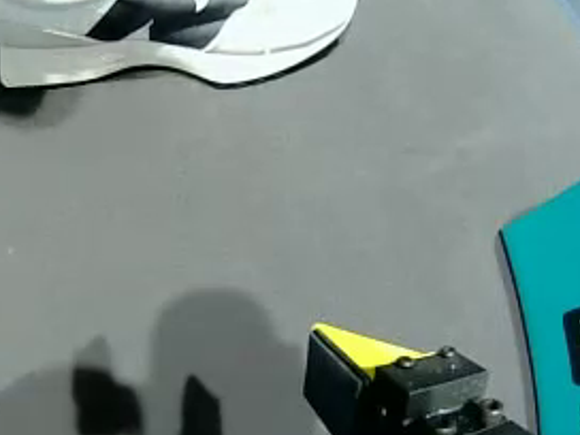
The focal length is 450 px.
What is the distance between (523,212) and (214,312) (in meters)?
0.281

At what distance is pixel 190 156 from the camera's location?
0.286 meters

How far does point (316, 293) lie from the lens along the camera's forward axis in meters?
0.282

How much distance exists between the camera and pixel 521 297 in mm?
328

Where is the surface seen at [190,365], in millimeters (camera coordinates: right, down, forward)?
(-52, 85, 244)

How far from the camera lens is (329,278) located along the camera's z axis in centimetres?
28.9

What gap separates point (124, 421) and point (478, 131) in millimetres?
356

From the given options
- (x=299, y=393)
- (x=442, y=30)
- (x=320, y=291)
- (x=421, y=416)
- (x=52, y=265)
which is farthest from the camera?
(x=442, y=30)

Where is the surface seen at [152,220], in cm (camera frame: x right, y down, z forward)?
(-8.3, 0.2, 26.5)

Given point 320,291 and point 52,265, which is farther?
point 320,291

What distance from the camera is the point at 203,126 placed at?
0.297 metres

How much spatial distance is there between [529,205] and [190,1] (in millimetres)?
329

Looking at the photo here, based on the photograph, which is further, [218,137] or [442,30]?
[442,30]

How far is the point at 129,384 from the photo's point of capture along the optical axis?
22.9 cm

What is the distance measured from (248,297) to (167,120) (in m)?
0.129

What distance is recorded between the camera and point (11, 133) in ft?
0.826

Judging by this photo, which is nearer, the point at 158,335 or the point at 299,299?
the point at 158,335

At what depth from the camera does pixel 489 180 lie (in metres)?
0.364

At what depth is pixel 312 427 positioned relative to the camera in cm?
25.4

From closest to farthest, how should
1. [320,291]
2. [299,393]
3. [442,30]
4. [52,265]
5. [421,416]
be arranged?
[421,416]
[52,265]
[299,393]
[320,291]
[442,30]

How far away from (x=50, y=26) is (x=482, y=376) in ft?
0.889

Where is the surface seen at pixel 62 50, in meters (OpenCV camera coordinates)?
(-0.142, -0.109, 0.250)

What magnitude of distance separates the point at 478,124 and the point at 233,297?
27.0 cm
